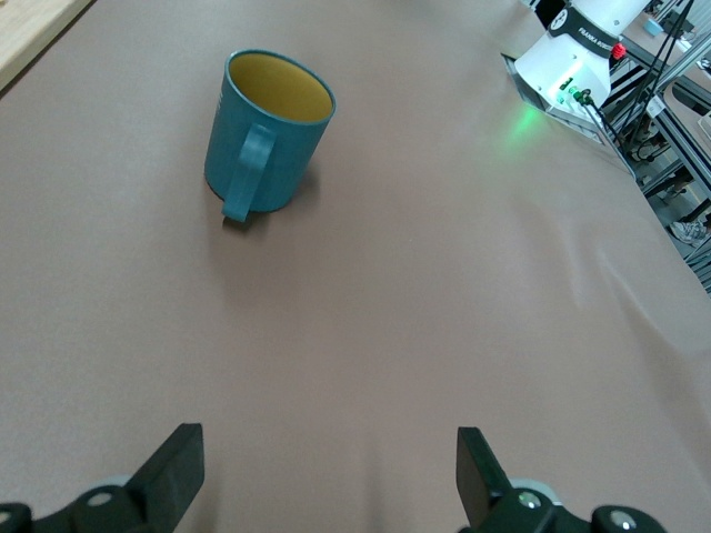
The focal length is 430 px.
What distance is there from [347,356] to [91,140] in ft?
0.82

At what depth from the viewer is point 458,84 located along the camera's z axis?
2.298 feet

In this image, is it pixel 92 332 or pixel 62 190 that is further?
pixel 62 190

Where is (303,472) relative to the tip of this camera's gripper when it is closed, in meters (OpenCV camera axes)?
(-0.022, 0.057, 0.089)

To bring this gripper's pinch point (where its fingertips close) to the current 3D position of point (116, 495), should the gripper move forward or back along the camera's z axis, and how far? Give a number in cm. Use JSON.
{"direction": "back", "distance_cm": 5.9}

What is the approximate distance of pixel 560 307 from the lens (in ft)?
1.54

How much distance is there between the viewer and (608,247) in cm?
60.7

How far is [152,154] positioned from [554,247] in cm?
45.9

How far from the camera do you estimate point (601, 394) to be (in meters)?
0.41

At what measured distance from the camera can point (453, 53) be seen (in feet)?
2.54

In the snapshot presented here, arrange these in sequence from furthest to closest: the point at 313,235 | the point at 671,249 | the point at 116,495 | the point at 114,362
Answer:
the point at 671,249 → the point at 313,235 → the point at 114,362 → the point at 116,495

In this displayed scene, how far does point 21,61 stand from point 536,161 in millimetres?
629

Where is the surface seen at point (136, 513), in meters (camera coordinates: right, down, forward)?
(-0.052, 0.056, 0.099)

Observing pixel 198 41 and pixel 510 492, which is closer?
pixel 510 492

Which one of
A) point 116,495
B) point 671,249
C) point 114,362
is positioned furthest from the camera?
point 671,249

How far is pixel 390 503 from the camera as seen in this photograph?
10.42 inches

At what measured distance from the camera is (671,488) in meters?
0.38

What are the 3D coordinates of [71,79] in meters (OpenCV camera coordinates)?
(-0.231, -0.154, 0.343)

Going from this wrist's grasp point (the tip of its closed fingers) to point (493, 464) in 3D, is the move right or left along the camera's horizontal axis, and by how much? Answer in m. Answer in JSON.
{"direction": "right", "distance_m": 0.049}

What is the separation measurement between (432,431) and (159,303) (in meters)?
0.21

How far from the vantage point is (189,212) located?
1.054 feet

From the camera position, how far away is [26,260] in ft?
0.82

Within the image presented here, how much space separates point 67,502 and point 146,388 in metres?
0.06

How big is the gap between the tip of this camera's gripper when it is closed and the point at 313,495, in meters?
0.11

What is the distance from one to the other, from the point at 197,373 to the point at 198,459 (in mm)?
120

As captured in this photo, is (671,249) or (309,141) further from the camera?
(671,249)

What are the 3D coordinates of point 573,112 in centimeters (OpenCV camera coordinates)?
(42.4, -31.3, 84.2)
